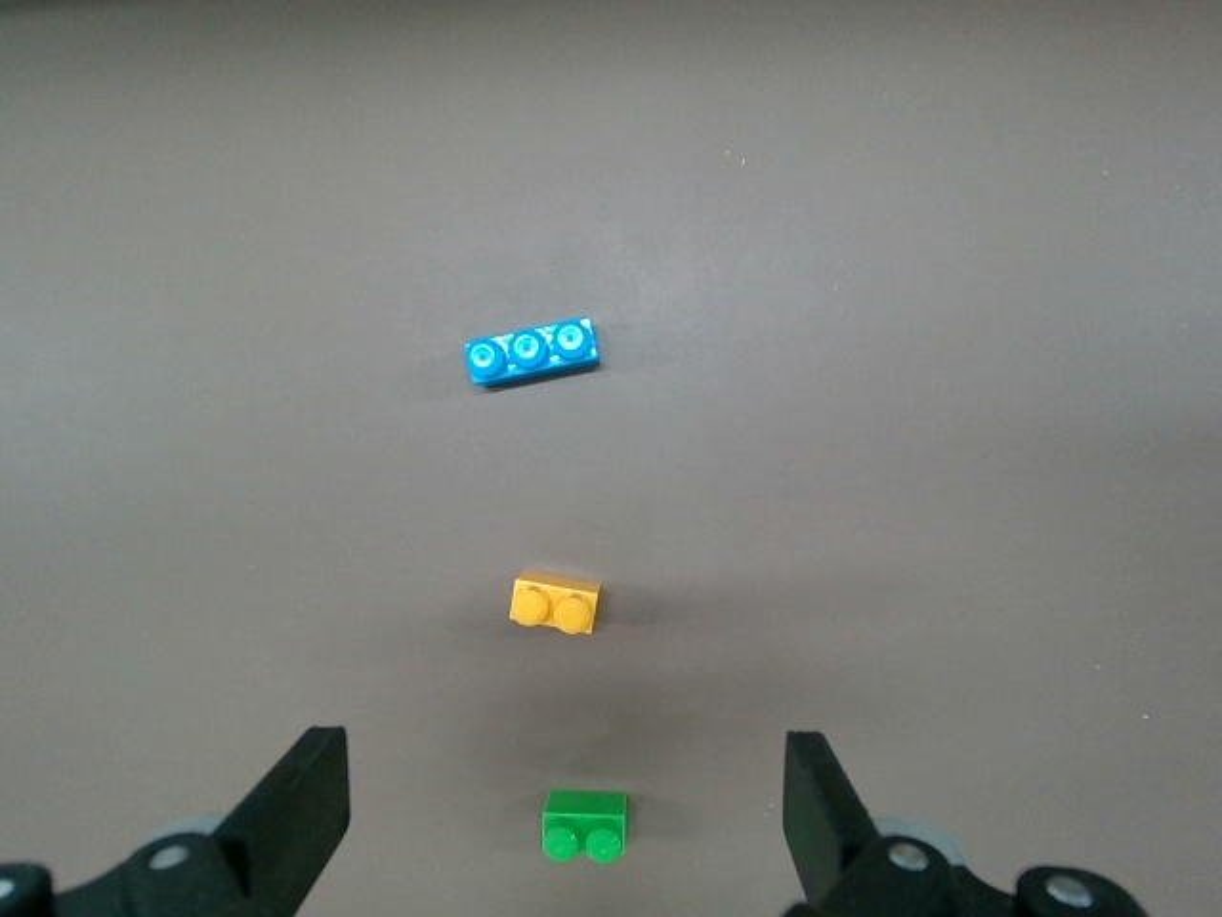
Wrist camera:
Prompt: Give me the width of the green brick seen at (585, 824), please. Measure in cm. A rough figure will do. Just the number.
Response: 6

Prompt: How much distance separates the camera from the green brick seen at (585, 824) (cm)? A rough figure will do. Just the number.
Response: 55

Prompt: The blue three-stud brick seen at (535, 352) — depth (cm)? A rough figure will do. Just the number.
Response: 53

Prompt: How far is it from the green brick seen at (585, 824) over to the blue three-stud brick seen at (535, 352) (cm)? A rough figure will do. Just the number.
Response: 35

